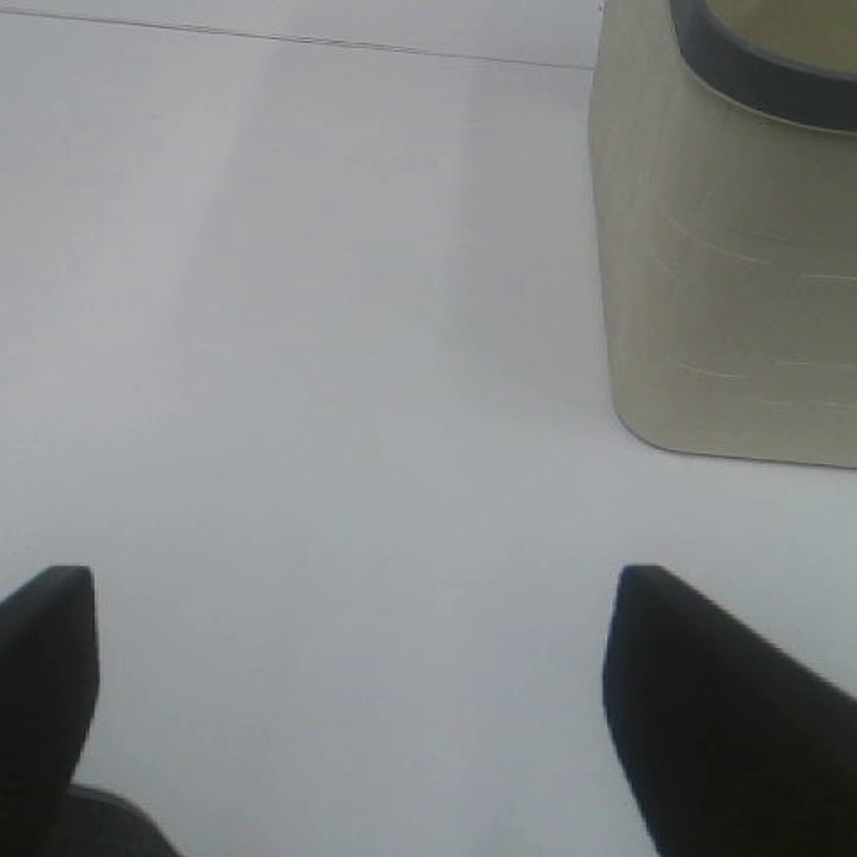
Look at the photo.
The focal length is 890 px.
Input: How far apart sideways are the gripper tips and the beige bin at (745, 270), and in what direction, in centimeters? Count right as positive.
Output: 15.3
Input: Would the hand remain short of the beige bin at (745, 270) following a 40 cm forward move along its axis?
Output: No
